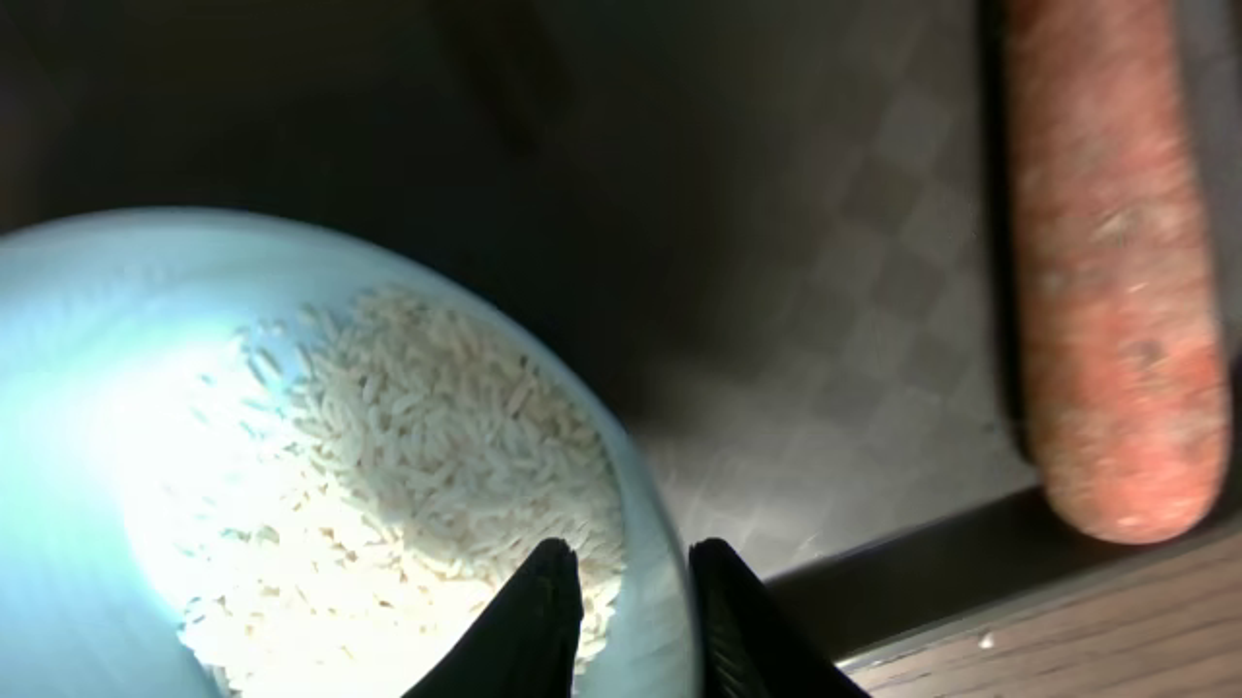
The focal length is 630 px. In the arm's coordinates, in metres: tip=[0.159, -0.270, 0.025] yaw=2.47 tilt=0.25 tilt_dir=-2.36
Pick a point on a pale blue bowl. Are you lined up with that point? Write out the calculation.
Pale blue bowl: at (84, 565)
Going straight down, the gripper lands at: (619, 552)
Offset right in the image: about -0.093 m
Offset up in the image: about -0.007 m
Image right, in the arm's axes = (cos(yaw), sin(yaw)) = (cos(2.47), sin(2.47)) = (-0.783, 0.622)
Image up, in the arm's axes = (-sin(yaw), cos(yaw)) = (-0.622, -0.783)
Move = offset right * image right + offset up * image up = -0.093 * (-0.783, 0.622) + (-0.007) * (-0.622, -0.783) = (0.077, -0.052) m
New position = tip + move = (0.159, -0.270) + (0.077, -0.052) = (0.236, -0.322) m
Distance to move = sqrt(0.077^2 + (-0.052)^2) = 0.093 m
Lined up (within 0.02 m)? 0.093 >= 0.02, so no
